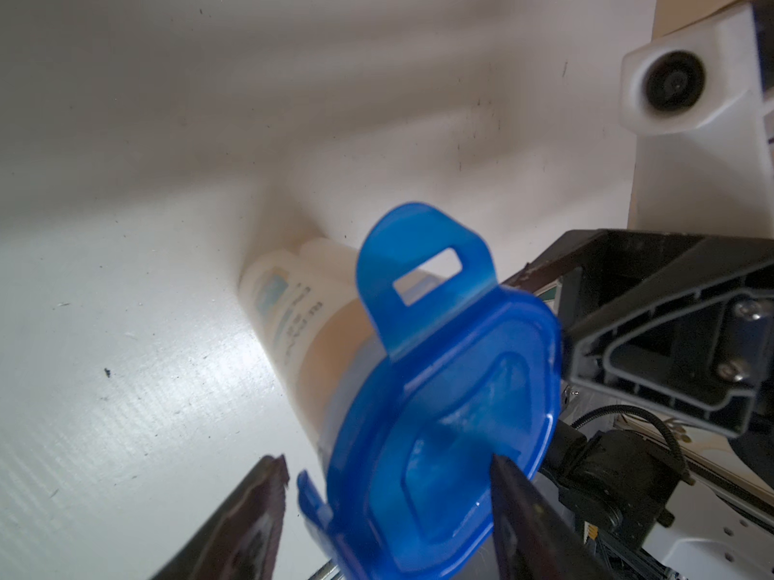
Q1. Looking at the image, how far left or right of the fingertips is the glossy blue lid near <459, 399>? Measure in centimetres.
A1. 2.0 centimetres to the right

